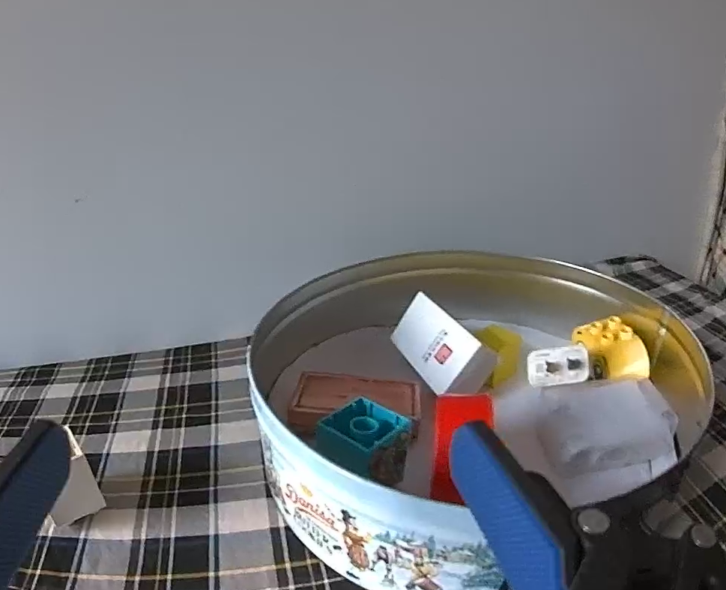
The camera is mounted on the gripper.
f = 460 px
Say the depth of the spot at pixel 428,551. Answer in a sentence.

I'd estimate 13.9 cm.

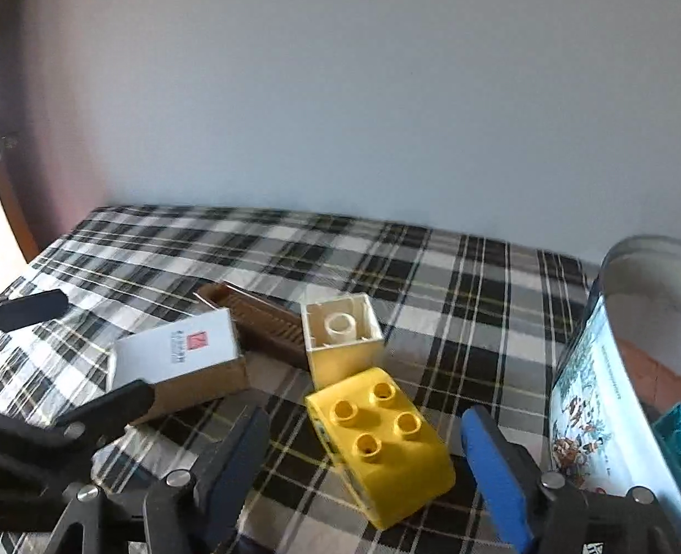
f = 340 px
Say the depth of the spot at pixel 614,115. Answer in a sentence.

I'd estimate 16.9 cm.

